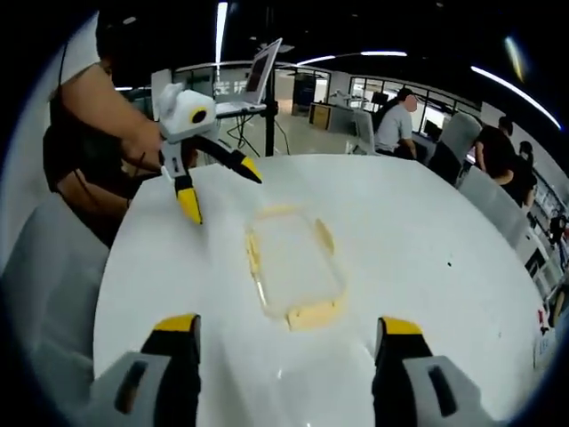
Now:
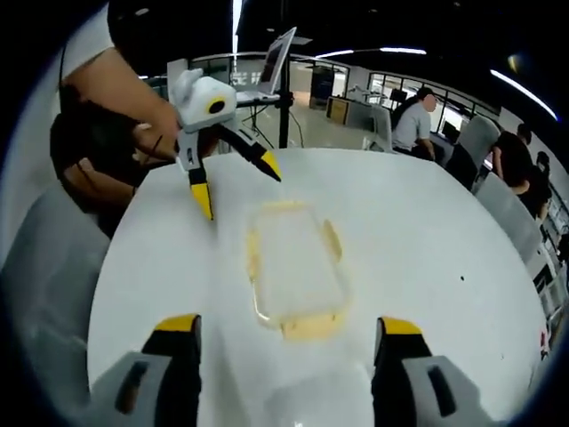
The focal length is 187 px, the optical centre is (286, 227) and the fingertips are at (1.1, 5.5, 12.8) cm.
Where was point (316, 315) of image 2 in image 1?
[317, 303]
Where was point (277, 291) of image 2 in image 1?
[278, 284]
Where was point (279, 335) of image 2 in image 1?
[284, 323]
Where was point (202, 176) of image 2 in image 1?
[187, 182]
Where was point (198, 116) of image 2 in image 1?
[182, 126]
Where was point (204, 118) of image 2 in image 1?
[188, 128]
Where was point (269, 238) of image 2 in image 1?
[266, 238]
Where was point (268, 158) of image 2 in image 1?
[248, 164]
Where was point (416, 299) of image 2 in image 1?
[408, 287]
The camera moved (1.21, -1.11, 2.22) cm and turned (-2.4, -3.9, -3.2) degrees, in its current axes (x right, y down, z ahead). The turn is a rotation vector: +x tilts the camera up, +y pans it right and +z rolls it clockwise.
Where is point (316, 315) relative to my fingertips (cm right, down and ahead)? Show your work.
Same point in image 1: (317, 303)
Lens distortion: too large to triangulate
Depth by eye ≈ 17.9 cm
Right of the camera ≈ 3.2 cm
Down from the camera ≈ 9.2 cm
Offset = (right, down, depth) - fingertips = (3.2, 9.2, 17.9) - (1.1, 5.5, 12.8) = (2.1, 3.7, 5.1) cm
Between the fingers? no
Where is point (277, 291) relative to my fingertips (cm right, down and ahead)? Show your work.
Same point in image 1: (278, 284)
Lens distortion: small
Corrected for the turn = (278, 284) rotated by (2.4, 3.9, 3.2) degrees = (288, 275)
Shift in y = 275 - 291 = -16 px
Pixels from centre = 275 - 227 = 48 px
Depth = (focal length × move down - pixels from centre × move ahead) / shift = (187 × (-1.11) - 48 × 2.22) / (-16) = (-207.57 - 106.56) / (-16) = -314.13 / (-16) = 19.6 cm
Right of the camera ≈ -0.9 cm
Down from the camera ≈ 7.0 cm
Offset = (right, down, depth) - fingertips = (-0.9, 7.0, 19.6) - (1.1, 5.5, 12.8) = (-2.0, 1.5, 6.8) cm
Between the fingers? no
